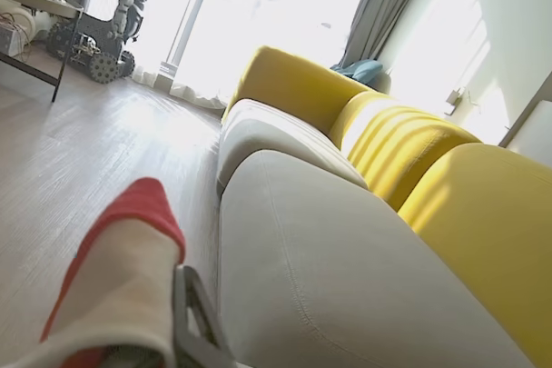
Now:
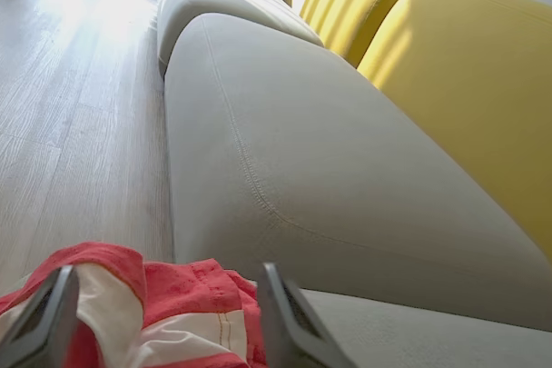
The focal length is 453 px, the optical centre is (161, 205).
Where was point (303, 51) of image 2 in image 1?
[350, 193]
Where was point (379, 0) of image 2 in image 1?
[422, 156]
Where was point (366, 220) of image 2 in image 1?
[396, 346]
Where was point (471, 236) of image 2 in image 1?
out of view
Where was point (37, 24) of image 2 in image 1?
[114, 138]
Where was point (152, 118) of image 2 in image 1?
[205, 231]
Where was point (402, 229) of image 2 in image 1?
[429, 360]
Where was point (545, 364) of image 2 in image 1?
out of view
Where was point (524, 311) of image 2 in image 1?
out of view
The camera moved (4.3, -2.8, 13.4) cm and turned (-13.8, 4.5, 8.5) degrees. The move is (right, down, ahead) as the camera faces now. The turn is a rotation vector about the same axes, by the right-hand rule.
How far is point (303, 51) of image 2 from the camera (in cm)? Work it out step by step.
Same point in image 1: (350, 193)
Lens distortion: small
With the camera's turn undone = (350, 193) rotated by (13.8, -4.5, -8.5) degrees = (305, 57)
Shift in y = 57 - 51 = 6 px, too small to triangulate
Depth: about 127.6 cm
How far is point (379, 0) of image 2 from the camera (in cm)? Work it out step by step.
Same point in image 1: (422, 156)
Lens distortion: small
With the camera's turn undone = (422, 156) rotated by (13.8, -4.5, -8.5) degrees = (374, 8)
Shift in y = 8 - 0 = 8 px, too small to triangulate
Depth: about 149.7 cm
